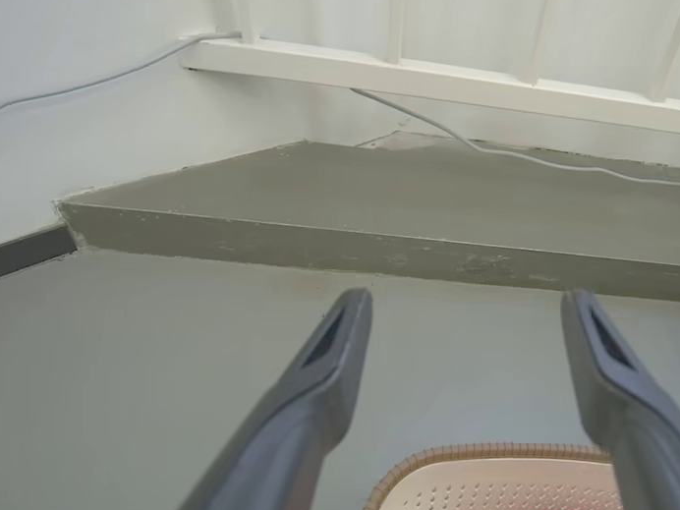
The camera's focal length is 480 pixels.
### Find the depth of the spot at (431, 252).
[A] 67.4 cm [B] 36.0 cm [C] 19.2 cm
[A] 67.4 cm

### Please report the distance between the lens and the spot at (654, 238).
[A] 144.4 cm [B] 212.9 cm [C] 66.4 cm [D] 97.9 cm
[C] 66.4 cm

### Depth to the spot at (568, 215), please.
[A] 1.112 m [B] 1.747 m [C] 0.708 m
[C] 0.708 m

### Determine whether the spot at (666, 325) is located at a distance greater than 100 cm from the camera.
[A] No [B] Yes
[A] No

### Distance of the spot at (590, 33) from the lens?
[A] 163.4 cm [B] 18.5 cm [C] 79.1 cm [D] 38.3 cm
[C] 79.1 cm

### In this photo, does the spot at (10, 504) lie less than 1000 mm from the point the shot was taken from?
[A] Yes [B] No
[A] Yes

